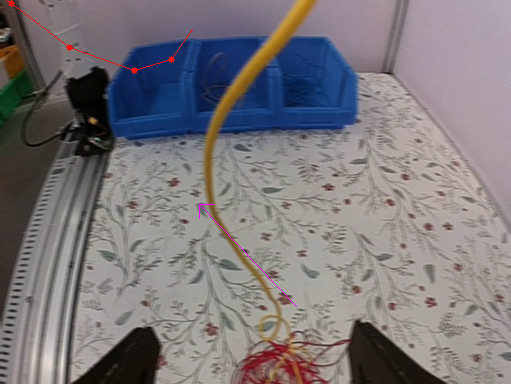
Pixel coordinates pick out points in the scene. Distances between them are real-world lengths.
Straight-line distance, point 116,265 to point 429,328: 0.426 metres.
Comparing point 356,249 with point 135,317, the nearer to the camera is point 135,317.
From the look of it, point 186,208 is 0.436 metres from the camera.
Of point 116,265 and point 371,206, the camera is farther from point 371,206.
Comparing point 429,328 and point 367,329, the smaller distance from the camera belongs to point 367,329.
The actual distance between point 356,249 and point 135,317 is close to 0.303 metres.
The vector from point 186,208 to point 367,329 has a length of 0.379 metres.
